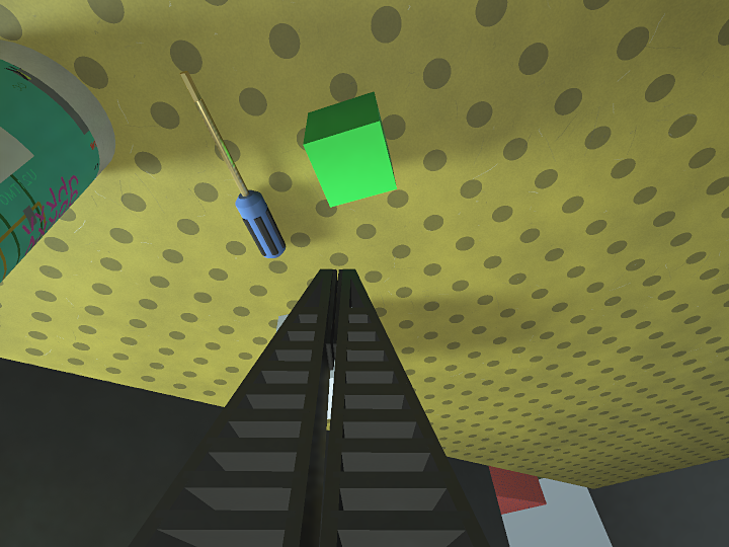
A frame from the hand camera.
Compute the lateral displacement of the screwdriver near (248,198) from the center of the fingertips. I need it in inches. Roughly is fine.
2 inches to the left
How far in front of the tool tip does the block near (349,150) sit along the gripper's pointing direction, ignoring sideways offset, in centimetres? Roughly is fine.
approx. 3 centimetres
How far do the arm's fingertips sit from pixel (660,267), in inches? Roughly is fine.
approx. 9 inches
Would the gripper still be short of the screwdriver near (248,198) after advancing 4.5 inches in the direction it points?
no
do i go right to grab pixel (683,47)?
yes
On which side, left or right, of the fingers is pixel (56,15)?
left
